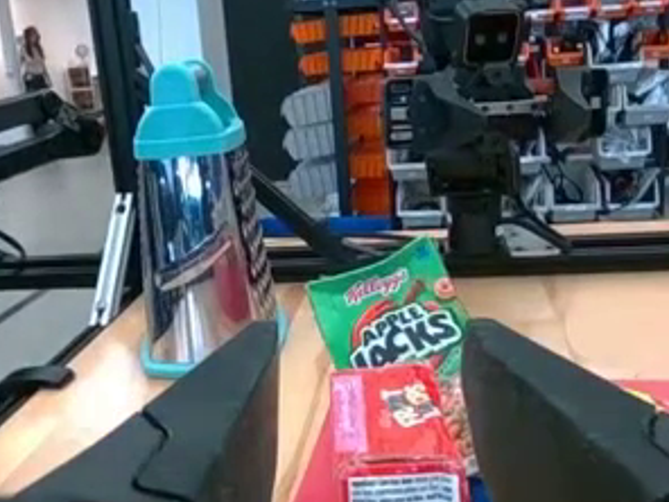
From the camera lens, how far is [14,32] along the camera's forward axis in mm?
4567

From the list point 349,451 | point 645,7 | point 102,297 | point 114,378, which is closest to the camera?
point 349,451

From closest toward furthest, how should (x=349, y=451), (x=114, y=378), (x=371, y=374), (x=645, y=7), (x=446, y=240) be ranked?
(x=349, y=451) < (x=371, y=374) < (x=114, y=378) < (x=446, y=240) < (x=645, y=7)

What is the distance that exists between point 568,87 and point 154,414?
0.554m

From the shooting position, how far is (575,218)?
2.264 metres

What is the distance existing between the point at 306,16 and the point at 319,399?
253.0 cm

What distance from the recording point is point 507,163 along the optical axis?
0.722 m

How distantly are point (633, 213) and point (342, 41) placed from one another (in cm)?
117.8

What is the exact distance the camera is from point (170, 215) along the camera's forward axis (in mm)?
563

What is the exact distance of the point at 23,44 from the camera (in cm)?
457.6

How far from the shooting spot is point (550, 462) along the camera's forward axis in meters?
0.079

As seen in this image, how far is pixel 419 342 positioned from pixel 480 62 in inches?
12.54

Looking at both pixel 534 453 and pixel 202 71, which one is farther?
pixel 202 71

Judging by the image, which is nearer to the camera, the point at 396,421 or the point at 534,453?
the point at 534,453

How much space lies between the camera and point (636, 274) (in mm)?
728

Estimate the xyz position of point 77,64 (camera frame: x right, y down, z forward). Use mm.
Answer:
(-1668, -1211, 4625)

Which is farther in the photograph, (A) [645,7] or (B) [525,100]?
(A) [645,7]

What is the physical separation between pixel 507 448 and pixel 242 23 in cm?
421.4

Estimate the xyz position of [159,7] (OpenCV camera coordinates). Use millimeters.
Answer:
(-1173, -1623, 4774)

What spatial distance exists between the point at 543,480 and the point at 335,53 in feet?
8.849

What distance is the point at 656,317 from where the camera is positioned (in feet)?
2.054

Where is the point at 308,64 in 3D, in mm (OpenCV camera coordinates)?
(-103, -718, 2794)

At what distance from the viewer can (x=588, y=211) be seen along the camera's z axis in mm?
2256
